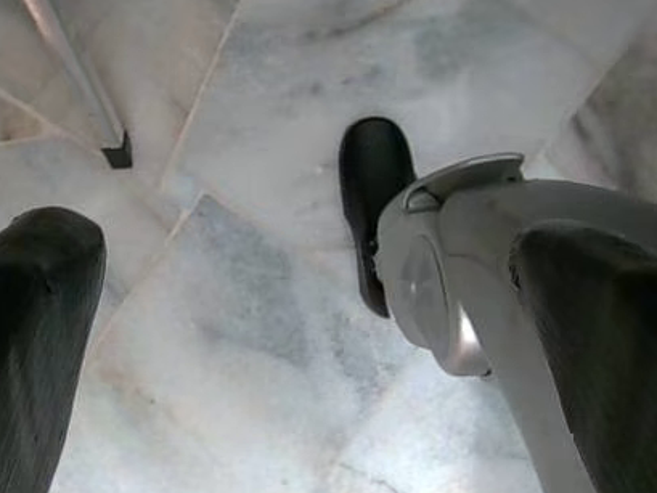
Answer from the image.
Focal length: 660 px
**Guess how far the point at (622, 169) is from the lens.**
around 0.649m

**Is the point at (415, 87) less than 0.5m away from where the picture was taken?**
no

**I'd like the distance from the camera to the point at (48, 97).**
around 0.596m

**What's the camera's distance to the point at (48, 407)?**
around 0.077m

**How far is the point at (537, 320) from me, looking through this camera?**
around 0.102m

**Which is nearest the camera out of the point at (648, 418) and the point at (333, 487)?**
the point at (648, 418)

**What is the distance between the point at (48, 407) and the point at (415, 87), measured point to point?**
around 0.579m

